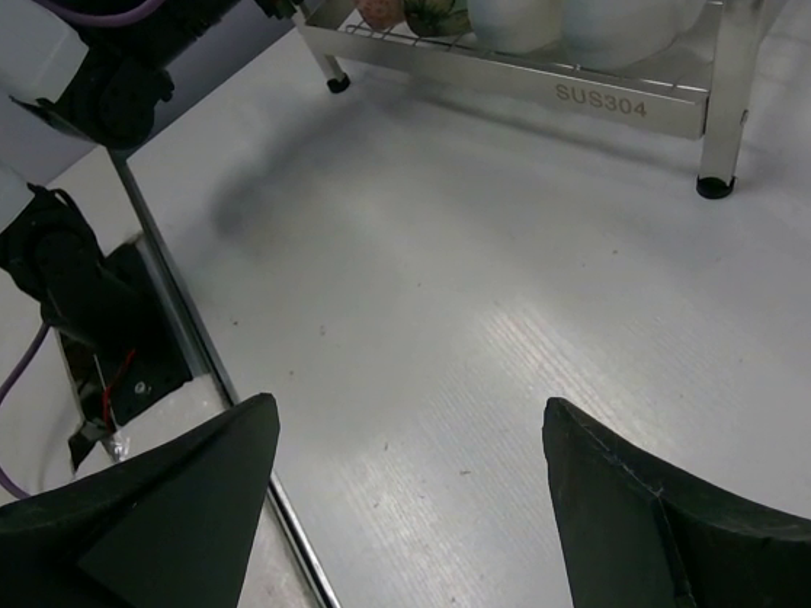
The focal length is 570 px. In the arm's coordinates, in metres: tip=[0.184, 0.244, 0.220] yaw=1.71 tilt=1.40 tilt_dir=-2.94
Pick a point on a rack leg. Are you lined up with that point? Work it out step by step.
Rack leg: pixel (730, 57)
Spot straight below the gripper: (549, 541)
Gap right in the image ≈ 0.137 m
Gap up in the image ≈ 0.220 m
Image right, in the arm's axes = (cos(yaw), sin(yaw)) = (cos(1.71), sin(1.71)) = (-0.139, 0.990)
Image up, in the arm's axes = (-sin(yaw), cos(yaw)) = (-0.990, -0.139)
Move = gap right × image right + gap up × image up = 0.137 × (-0.139, 0.990) + 0.220 × (-0.990, -0.139) = (-0.237, 0.105) m
Target = tip + move = (0.184, 0.244) + (-0.237, 0.105) = (-0.053, 0.349) m
Length of the move = √((-0.237)² + 0.105²) = 0.259 m
Lined up (within 0.02 m)? 0.259 ≥ 0.02, so no
